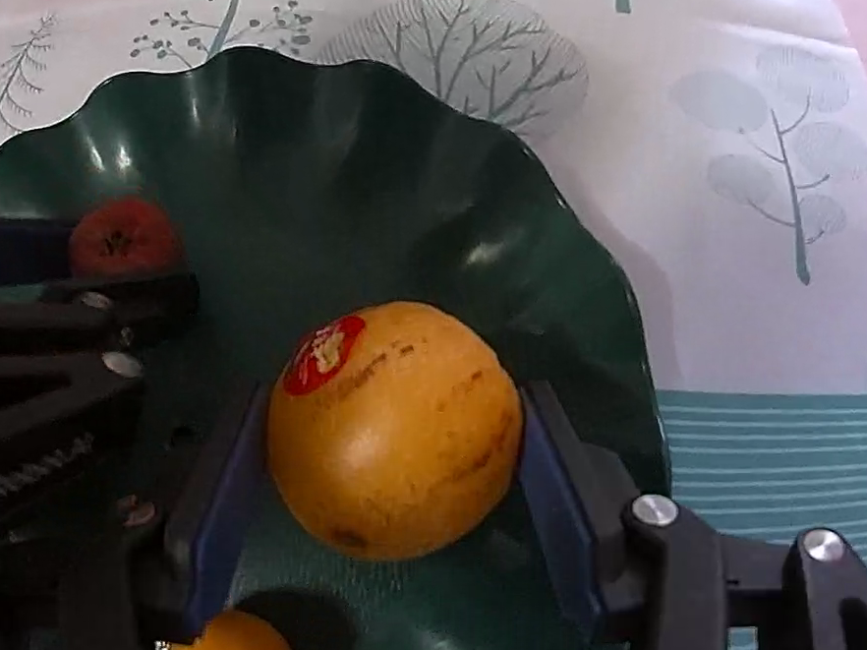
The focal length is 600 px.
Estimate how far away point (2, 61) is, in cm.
25.1
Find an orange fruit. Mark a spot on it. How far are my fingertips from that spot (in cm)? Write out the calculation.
Where the fingertips would meet: pixel (395, 402), depth ≈ 12.9 cm
Orange fruit: pixel (390, 414), depth ≈ 9.8 cm
Forward = object depth − fingertip depth = 9.8 − 12.9 = -3.1 cm
Right of the fingertips ≈ -0.1 cm
Down from the fingertips ≈ -0.7 cm
Total distance = √(forward² + right² + down²) = √((-3.1)² + (-0.1)² + (-0.7)²) = 3.2 cm
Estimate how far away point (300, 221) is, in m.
0.17
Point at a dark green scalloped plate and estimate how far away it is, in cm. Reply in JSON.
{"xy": [319, 193], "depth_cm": 17.3}
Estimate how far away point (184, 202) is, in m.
0.18
